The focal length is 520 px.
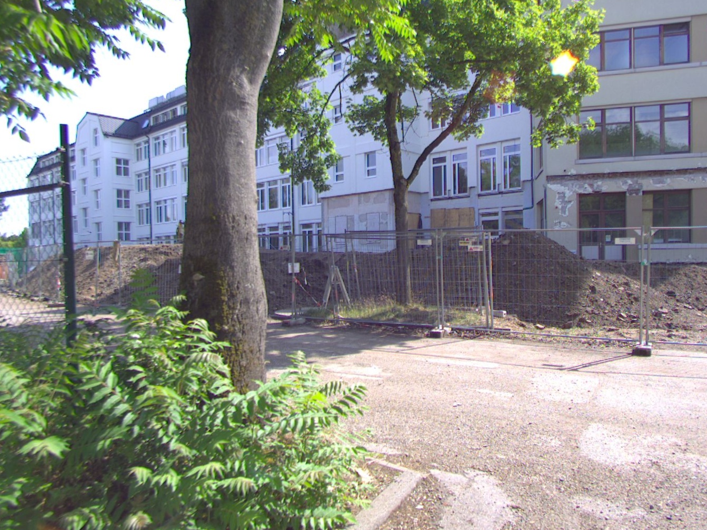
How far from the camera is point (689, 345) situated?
29.2 feet

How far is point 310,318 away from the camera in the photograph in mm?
12004

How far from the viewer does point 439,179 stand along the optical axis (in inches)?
1595

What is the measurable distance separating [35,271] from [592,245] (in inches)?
1076

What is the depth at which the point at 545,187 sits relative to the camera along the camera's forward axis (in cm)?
2805

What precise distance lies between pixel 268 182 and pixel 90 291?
48.1m

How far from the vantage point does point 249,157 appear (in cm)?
5113

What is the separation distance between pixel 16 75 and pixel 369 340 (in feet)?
25.2

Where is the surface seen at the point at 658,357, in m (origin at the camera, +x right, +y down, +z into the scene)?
(4.66, 1.36, 8.04)

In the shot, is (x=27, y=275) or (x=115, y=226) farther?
(x=115, y=226)

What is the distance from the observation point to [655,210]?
3100 cm

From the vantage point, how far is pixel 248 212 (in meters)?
51.4

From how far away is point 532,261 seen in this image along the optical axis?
13.3 m

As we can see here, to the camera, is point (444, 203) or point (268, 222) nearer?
point (444, 203)

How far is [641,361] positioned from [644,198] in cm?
2125

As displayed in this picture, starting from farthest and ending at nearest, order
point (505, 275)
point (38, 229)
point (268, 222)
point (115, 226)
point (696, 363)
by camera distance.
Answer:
point (115, 226) → point (268, 222) → point (505, 275) → point (696, 363) → point (38, 229)

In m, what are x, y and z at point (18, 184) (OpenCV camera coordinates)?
(-2.04, -0.47, 3.15)

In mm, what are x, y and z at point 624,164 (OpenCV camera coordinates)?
(13313, -4743, 25870)

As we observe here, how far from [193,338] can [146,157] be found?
61.6 m

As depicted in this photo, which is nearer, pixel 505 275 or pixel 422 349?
pixel 422 349

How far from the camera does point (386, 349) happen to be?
27.9ft

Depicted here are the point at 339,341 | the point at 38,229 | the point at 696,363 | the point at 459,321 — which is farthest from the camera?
the point at 459,321

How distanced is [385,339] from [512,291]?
465 centimetres
